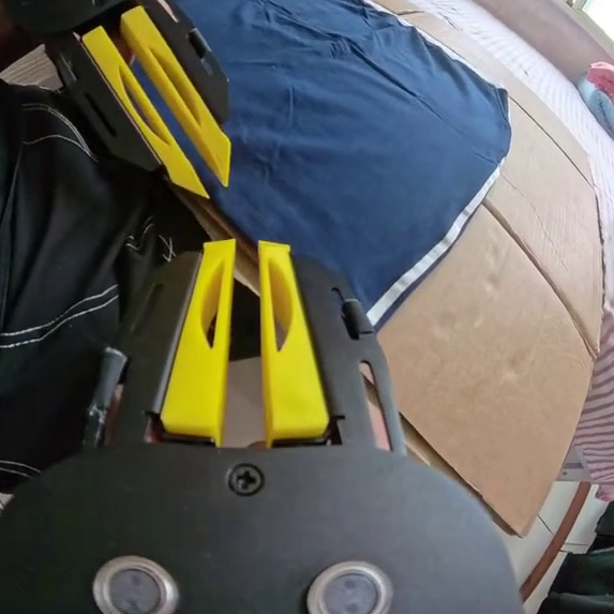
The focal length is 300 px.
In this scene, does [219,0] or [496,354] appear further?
[219,0]

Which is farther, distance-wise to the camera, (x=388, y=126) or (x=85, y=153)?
(x=388, y=126)

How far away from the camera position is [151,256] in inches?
10.62

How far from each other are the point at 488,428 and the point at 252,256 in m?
0.34

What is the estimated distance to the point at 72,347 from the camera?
190 millimetres

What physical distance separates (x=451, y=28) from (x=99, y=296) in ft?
4.70

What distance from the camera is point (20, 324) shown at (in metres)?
0.16

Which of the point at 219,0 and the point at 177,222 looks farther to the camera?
the point at 219,0

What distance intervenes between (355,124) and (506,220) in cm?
29.0

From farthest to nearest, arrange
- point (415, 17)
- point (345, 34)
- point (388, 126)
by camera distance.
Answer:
point (415, 17)
point (345, 34)
point (388, 126)

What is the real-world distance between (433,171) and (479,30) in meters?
1.69

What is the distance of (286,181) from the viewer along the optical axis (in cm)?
32.1

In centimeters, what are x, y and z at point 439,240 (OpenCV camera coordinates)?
(16.7, -7.5, 35.3)

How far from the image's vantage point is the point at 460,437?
1.011 ft

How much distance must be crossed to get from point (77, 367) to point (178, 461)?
0.21m

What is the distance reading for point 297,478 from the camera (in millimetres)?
53

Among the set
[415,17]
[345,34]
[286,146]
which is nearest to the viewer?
[286,146]

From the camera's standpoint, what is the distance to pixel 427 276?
1.125 ft

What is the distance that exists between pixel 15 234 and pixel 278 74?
421 millimetres

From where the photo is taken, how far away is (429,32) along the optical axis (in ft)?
2.25

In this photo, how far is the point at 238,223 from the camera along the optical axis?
0.29 meters

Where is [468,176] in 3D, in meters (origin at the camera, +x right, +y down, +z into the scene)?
(0.264, -0.189, 0.416)

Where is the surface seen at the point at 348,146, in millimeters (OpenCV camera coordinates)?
(63, -208, 363)
